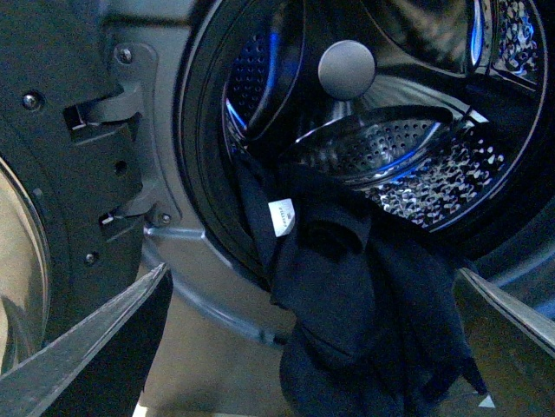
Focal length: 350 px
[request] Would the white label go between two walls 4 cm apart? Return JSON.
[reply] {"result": true}
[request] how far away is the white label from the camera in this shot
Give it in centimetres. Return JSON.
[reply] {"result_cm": 35.6}
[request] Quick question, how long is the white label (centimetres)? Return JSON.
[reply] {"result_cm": 3.7}
